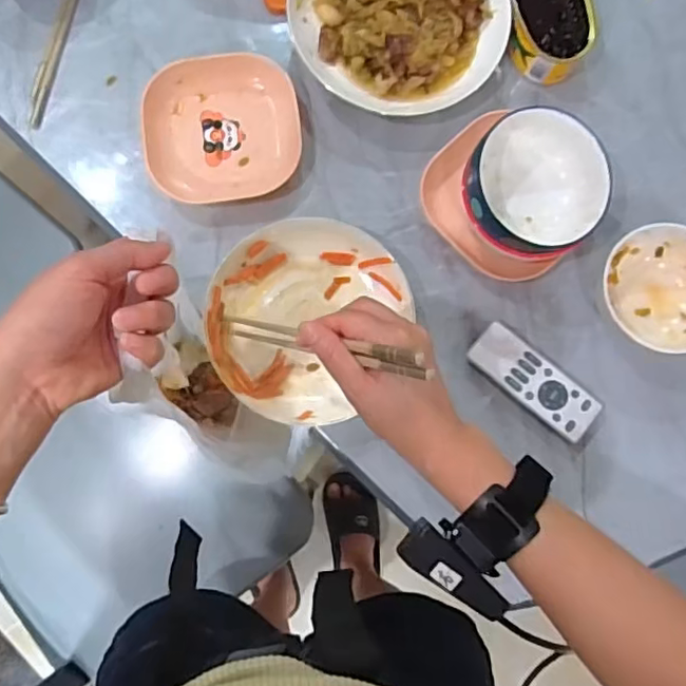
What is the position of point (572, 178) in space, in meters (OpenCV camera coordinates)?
(0.192, -0.138, 0.534)

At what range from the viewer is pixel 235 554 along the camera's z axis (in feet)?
2.691

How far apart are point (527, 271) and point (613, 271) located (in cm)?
7.9

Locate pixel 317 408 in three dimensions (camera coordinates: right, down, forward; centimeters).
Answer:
(-2.3, 5.6, 53.9)

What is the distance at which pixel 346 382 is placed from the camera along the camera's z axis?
0.403 meters

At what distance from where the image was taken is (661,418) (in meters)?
0.580

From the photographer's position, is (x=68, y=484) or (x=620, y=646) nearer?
(x=620, y=646)

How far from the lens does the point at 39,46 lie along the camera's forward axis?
579mm

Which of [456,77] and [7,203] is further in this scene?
[7,203]

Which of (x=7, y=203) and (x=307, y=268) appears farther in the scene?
(x=7, y=203)

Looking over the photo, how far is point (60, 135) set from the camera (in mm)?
568

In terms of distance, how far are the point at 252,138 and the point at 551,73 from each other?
0.293 m

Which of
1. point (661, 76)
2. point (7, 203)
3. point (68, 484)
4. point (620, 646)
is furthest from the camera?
point (7, 203)

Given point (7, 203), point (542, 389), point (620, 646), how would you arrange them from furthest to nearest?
point (7, 203)
point (542, 389)
point (620, 646)

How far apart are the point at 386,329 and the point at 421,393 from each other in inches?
1.77

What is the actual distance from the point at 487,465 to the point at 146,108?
422 millimetres

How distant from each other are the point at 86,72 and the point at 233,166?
0.172m

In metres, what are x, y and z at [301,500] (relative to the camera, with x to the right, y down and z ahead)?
(-0.058, 0.213, 0.855)

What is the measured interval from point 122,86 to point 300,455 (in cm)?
38.7

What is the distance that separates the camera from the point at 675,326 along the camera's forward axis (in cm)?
57.1

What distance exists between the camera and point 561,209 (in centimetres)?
53.7

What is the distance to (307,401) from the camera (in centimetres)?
54.1

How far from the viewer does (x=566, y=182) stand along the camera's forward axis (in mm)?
536
